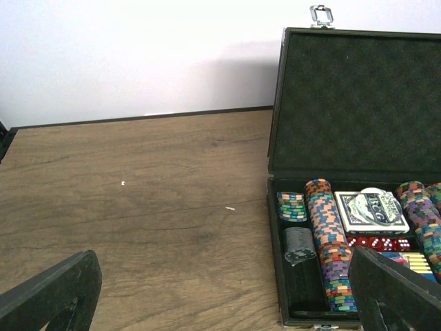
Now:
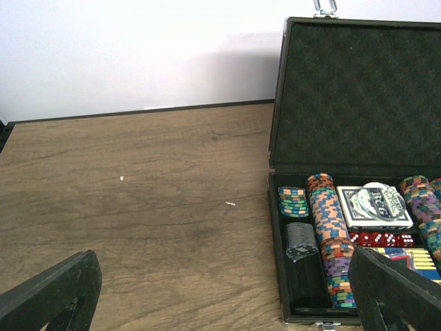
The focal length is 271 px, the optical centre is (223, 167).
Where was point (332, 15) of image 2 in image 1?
[328, 26]
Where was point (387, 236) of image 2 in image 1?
[384, 240]
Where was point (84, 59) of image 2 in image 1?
[87, 66]
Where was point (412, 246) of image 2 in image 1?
[408, 250]
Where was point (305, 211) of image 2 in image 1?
[303, 216]
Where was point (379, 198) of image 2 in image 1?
[376, 204]
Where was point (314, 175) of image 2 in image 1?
[312, 180]
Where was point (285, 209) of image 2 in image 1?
[284, 214]
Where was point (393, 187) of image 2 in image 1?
[390, 193]
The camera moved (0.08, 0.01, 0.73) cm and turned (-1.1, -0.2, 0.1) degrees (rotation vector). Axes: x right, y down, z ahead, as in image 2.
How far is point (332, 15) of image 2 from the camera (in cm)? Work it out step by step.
Match in image 1: (328, 26)
Lens distortion: small
Without the rotation = (328, 26) rotated by (1.1, 0.2, -0.1) degrees = (330, 19)
Shift in y = 19 - 15 = 4 px, too small to triangulate
Estimated depth ≈ 31.6 cm
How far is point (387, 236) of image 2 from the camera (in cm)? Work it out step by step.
Match in image 1: (384, 240)
Lens distortion: small
Without the rotation = (384, 240) rotated by (1.1, 0.2, -0.1) degrees = (385, 234)
Shift in x = 385 - 387 = -2 px, too small to triangulate
Estimated depth ≈ 36.0 cm
